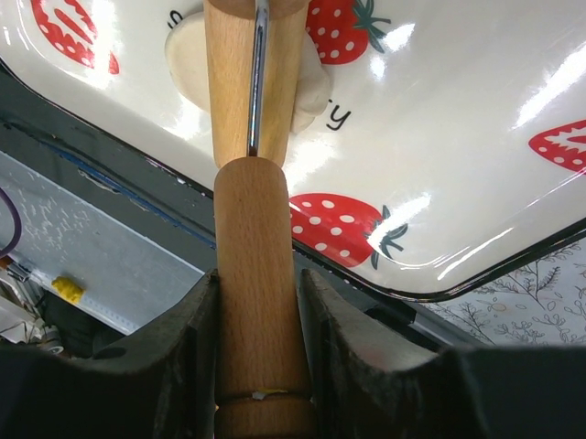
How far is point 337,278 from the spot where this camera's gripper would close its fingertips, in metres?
0.181

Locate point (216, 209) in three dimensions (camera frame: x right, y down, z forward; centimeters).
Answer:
(-2.9, -0.4, 14.7)

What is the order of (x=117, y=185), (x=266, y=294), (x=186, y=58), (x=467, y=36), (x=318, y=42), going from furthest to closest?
(x=117, y=185) > (x=186, y=58) > (x=318, y=42) > (x=467, y=36) > (x=266, y=294)

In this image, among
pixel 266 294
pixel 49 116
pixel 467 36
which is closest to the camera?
pixel 266 294

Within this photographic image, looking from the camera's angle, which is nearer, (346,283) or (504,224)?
(504,224)

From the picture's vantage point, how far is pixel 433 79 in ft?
0.591

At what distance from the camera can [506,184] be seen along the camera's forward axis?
8.15 inches

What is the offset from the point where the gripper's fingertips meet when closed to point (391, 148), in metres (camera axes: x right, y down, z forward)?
(0.063, -0.058, 0.067)

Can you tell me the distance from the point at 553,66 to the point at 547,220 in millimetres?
87

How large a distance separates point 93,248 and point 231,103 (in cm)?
38.9

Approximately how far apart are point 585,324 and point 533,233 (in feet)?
0.309

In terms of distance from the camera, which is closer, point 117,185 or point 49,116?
point 49,116

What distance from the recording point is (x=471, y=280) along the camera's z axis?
0.268 meters

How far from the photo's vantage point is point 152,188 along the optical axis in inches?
13.11

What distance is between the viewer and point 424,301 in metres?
0.296

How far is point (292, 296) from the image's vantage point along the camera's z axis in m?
0.127

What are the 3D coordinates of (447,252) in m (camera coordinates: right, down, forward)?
(0.098, 0.021, 0.260)

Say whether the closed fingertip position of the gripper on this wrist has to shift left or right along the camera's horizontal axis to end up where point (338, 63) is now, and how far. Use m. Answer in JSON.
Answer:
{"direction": "right", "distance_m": 0.032}

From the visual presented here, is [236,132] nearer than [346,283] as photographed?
Yes

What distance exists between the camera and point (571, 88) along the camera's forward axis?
0.164 meters

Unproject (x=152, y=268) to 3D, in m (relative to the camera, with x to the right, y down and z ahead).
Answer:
(-0.166, 0.058, 0.455)

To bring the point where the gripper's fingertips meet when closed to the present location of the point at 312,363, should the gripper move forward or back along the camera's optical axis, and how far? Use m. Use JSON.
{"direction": "back", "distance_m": 0.049}

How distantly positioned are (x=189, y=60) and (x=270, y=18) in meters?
0.087

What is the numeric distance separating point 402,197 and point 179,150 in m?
0.155

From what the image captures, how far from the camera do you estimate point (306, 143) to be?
0.233 metres

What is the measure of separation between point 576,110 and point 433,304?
0.590 feet

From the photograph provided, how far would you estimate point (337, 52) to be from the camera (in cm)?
18.6
